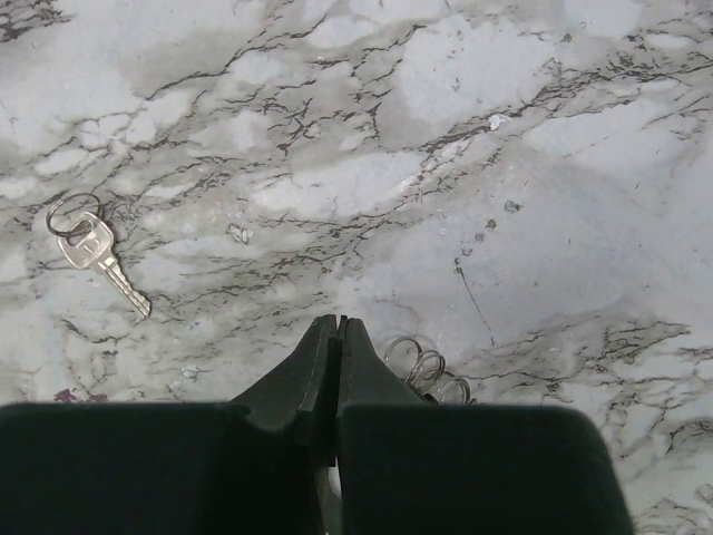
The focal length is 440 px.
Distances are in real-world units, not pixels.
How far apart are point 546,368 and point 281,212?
0.141 meters

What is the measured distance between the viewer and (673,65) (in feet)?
0.610

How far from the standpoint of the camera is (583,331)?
0.655 feet

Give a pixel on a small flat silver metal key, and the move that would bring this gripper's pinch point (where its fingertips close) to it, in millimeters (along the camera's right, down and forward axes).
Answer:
(108, 268), offset (-108, -21, 48)

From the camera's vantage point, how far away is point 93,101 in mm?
190

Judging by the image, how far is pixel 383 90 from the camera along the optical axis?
188 millimetres

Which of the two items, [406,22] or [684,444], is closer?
[406,22]

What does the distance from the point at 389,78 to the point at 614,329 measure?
152 millimetres

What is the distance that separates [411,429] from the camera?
0.107 feet

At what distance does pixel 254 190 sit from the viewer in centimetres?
19.4

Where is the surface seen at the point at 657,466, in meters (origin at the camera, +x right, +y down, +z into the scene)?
(0.143, 0.093, 0.207)

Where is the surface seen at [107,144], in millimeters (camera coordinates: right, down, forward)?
(-112, -57, 192)

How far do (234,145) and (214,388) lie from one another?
11.2 cm

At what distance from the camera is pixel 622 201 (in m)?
0.193

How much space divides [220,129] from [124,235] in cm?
6.5

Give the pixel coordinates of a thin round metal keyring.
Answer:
(71, 212)

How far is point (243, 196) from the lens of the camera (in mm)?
194
